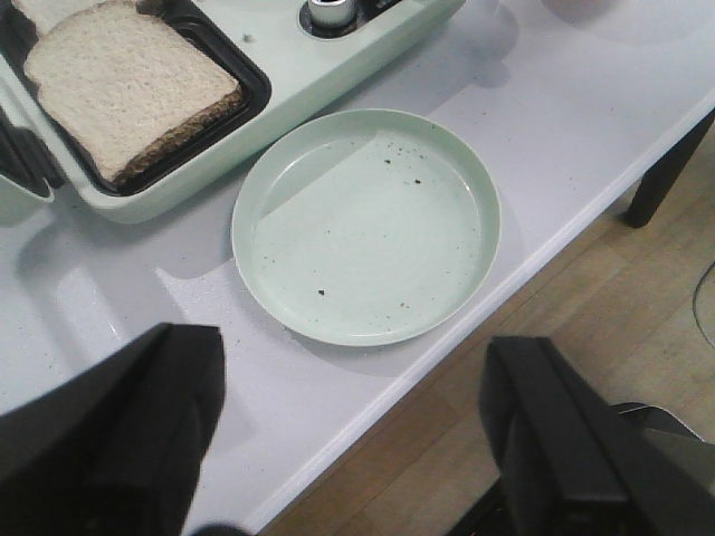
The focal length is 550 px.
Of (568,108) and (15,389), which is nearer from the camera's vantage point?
(15,389)

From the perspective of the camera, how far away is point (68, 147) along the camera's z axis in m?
0.37

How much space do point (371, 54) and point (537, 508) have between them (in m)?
0.37

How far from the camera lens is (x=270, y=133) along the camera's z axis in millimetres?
394

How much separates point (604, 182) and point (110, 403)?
383 millimetres

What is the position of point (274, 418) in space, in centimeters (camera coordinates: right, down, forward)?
(-5.3, 10.9, 34.3)

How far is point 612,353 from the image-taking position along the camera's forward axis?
108.6 cm

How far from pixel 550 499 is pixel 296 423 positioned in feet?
0.93

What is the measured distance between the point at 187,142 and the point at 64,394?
0.31 metres

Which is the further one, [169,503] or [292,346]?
[292,346]

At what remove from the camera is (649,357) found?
1.07 metres

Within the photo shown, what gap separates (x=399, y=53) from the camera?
427mm

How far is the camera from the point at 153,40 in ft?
1.27

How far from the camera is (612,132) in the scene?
0.41 metres

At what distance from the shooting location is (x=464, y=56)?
460mm

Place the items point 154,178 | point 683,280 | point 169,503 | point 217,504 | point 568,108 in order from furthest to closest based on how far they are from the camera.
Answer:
point 683,280
point 568,108
point 154,178
point 217,504
point 169,503

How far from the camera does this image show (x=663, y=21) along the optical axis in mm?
458

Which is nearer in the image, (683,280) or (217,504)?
(217,504)

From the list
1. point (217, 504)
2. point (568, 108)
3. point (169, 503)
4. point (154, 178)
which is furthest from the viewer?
point (568, 108)

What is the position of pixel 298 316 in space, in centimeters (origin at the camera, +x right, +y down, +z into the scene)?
(-4.0, 4.9, 36.3)

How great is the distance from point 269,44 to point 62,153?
0.16 metres

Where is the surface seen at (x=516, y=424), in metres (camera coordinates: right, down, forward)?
(0.026, 0.030, 0.091)

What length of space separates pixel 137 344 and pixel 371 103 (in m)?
0.37
